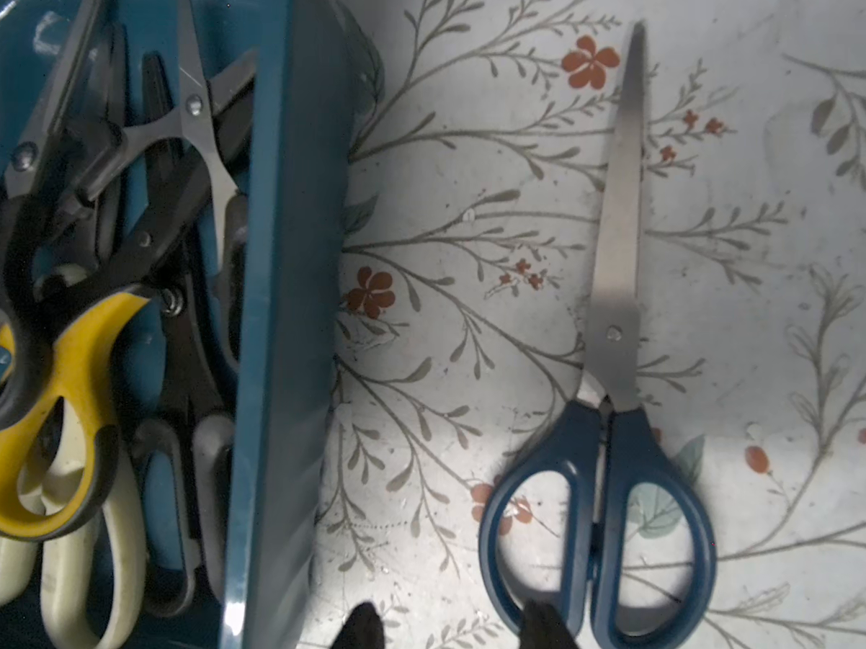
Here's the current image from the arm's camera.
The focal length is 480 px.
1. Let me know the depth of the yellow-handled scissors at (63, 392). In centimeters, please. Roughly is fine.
Roughly 15 cm.
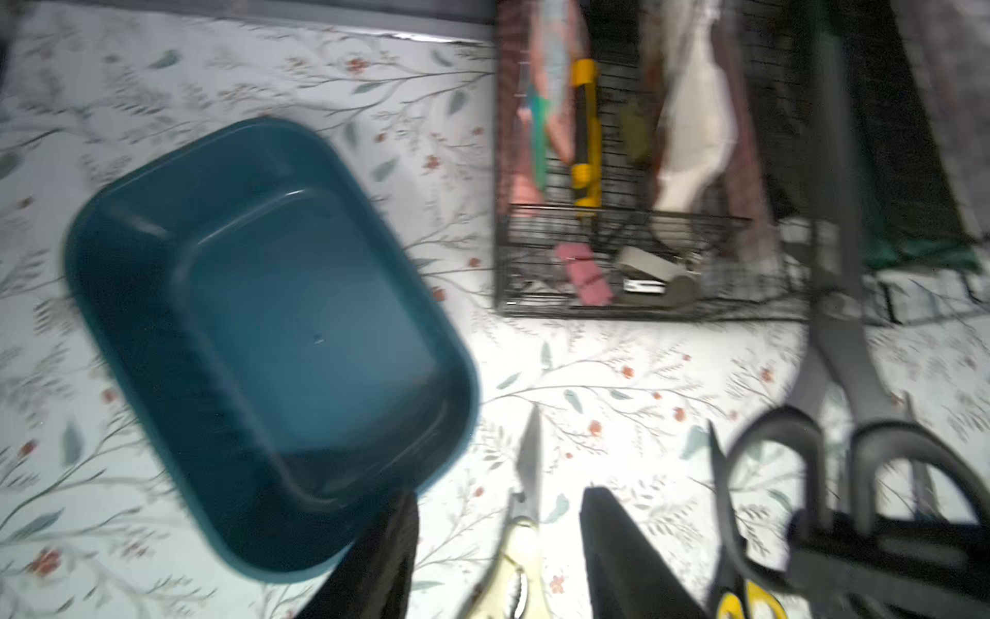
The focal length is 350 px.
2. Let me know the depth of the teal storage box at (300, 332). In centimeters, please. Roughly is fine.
Roughly 26 cm.
